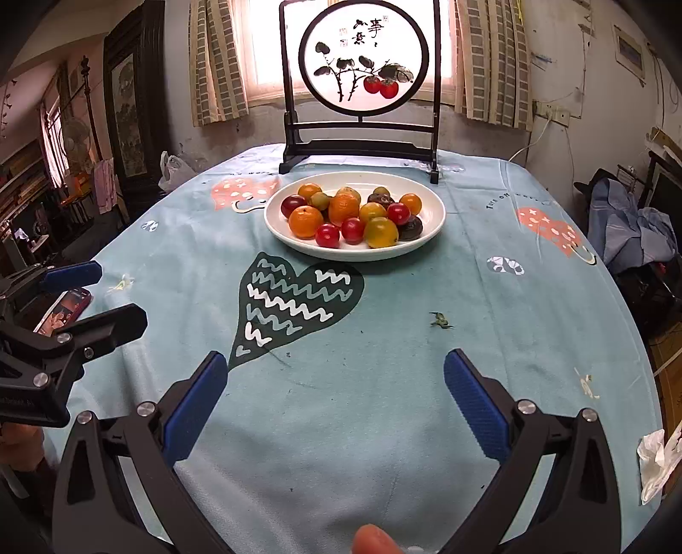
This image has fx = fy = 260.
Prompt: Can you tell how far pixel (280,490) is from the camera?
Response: 0.129 m.

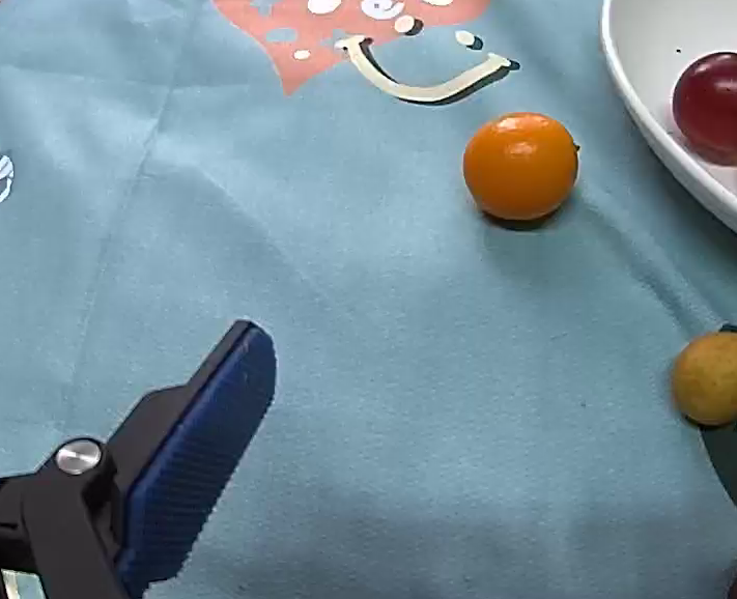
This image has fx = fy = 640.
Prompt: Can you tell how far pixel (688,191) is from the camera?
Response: 0.193 m.

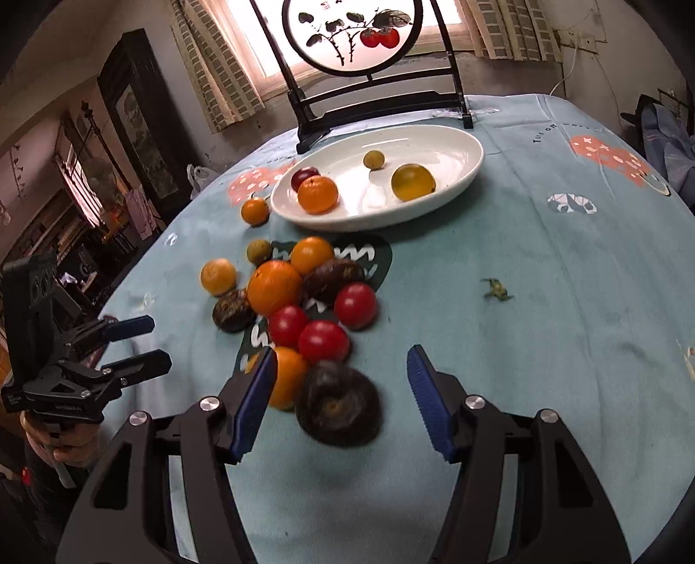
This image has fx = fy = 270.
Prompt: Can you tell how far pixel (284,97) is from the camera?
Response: 1.045 m.

